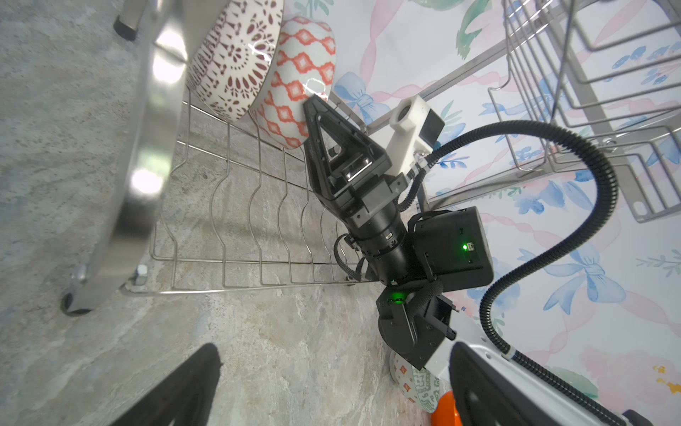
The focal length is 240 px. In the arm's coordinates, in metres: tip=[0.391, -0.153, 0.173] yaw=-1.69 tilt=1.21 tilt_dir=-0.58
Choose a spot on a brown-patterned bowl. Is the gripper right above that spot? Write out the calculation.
Brown-patterned bowl: pixel (232, 58)
Going straight down, the gripper lands at: (171, 363)
Offset right in the picture: about -0.058 m, ignoring height (the point only appears right of the landing spot because of the viewpoint)
Offset up in the picture: about 0.164 m
Picture right, in the arm's axes = (cos(yaw), sin(yaw)) = (cos(-1.69), sin(-1.69)) = (-0.119, -0.993)
Picture up, in the arm's axes = (-sin(yaw), cos(yaw)) = (0.993, -0.119)
Move = offset right * picture right + offset up * picture up = -0.058 * (-0.119, -0.993) + 0.164 * (0.993, -0.119) = (0.170, 0.038) m
New position = tip + move = (0.391, -0.153) + (0.170, 0.038) = (0.561, -0.115) m
Length of the move = sqrt(0.170^2 + 0.038^2) = 0.174 m
Lined up (within 0.02 m)? 0.174 >= 0.02, so no
